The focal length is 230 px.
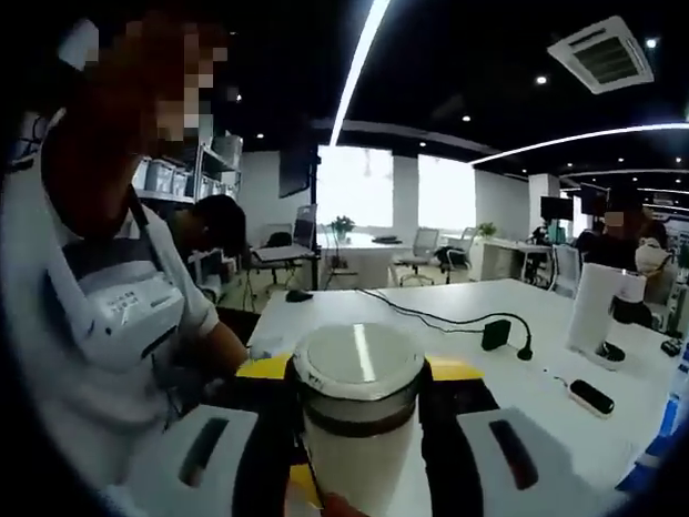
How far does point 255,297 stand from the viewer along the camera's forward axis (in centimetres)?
289.1

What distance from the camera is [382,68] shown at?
2263 millimetres

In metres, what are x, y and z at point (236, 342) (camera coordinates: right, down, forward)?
(-0.218, 0.169, 0.416)

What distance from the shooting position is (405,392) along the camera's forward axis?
80mm

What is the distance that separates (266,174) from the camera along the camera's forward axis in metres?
4.475

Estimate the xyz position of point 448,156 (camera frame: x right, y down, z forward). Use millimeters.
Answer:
(2657, -2605, 5177)

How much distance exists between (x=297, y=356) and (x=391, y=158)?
219.56 inches

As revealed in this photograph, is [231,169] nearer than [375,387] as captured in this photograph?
No

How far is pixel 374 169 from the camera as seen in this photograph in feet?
16.434

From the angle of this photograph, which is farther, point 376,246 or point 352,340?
point 376,246

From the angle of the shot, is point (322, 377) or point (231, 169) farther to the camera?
point (231, 169)

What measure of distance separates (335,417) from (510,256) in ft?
14.335

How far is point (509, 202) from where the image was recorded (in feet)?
17.285

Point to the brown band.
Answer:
(360, 424)

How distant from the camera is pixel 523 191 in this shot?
5.254 metres

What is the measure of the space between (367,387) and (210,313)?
1.586 feet

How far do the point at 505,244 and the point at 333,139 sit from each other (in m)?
3.758

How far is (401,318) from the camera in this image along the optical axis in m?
0.662
